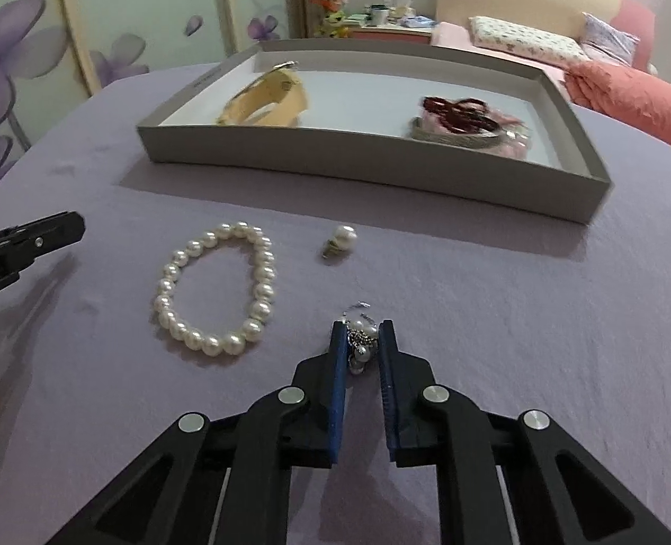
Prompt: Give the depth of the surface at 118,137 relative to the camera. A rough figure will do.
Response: 11 inches

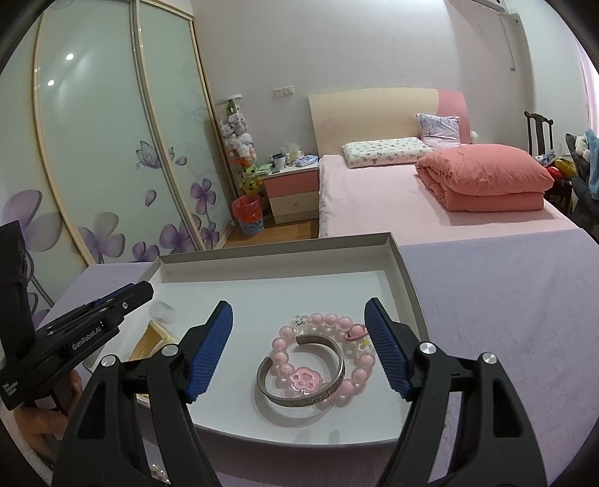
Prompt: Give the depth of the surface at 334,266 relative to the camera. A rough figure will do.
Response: 10 inches

